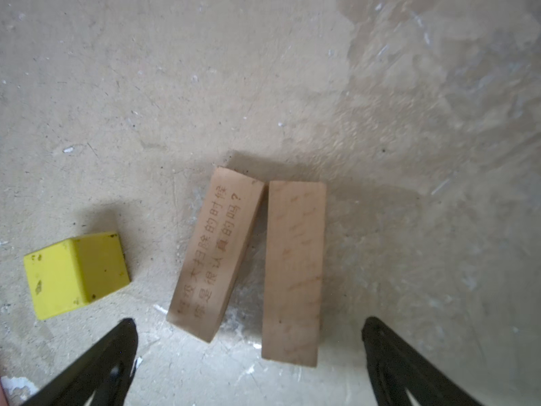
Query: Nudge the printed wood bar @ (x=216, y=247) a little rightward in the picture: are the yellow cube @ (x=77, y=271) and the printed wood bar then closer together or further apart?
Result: Further apart
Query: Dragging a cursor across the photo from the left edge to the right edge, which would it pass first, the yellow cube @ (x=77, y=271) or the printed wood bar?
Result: The yellow cube
